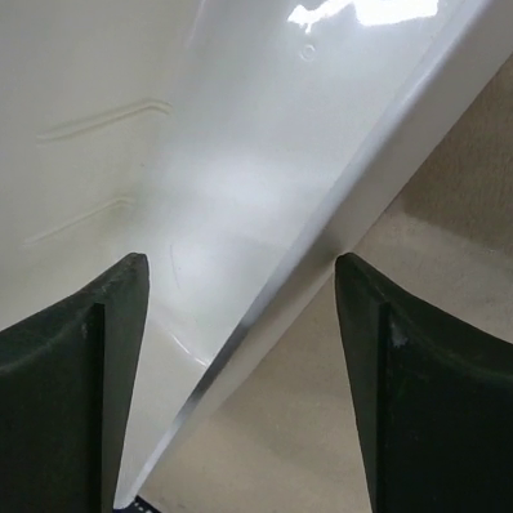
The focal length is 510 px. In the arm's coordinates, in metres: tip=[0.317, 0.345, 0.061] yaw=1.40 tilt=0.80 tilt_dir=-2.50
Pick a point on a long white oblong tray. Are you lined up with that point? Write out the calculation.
Long white oblong tray: pixel (218, 75)
Where the gripper would land if lowered straight down: (319, 216)
Gap right in the picture ≈ -0.043 m
Gap up in the picture ≈ 0.046 m
Picture right, in the arm's axes = (cos(yaw), sin(yaw)) = (cos(1.40), sin(1.40)) = (0.170, 0.985)
Picture up, in the arm's axes = (-sin(yaw), cos(yaw)) = (-0.985, 0.170)
Move = gap right * picture right + gap up * picture up = -0.043 * (0.170, 0.985) + 0.046 * (-0.985, 0.170) = (-0.053, -0.035) m
New position = tip + move = (0.317, 0.345) + (-0.053, -0.035) = (0.264, 0.310) m
Length of the move = sqrt((-0.053)^2 + (-0.035)^2) = 0.064 m
Lined up (within 0.02 m)? 0.064 >= 0.02, so no
